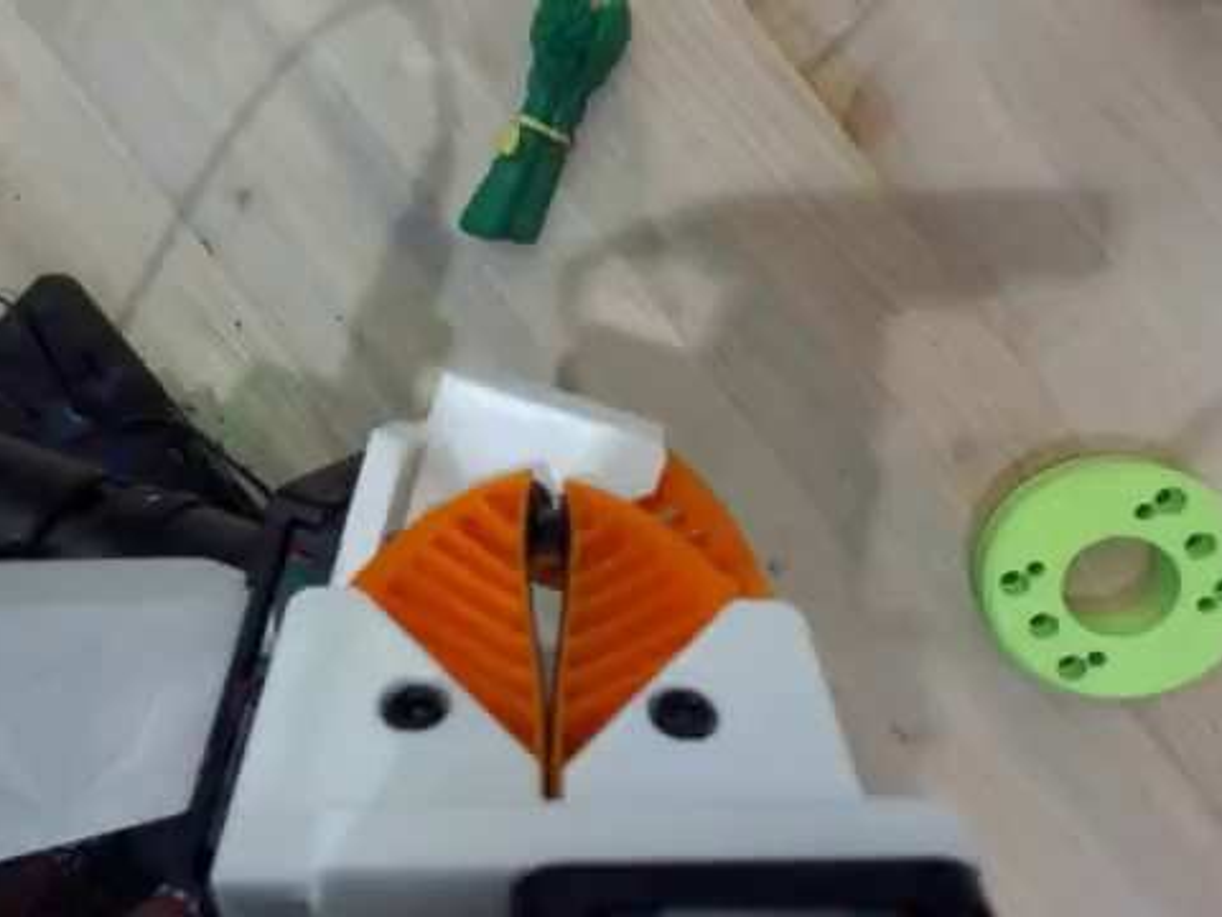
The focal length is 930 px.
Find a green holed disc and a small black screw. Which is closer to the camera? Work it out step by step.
Green holed disc: pixel (1129, 650), depth ≈ 33.5 cm
Small black screw: pixel (681, 709), depth ≈ 11.7 cm
Depths: 11.7 < 33.5
Closer: small black screw
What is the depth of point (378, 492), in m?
0.197
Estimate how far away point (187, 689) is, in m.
0.195
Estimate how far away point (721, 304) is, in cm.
36.3
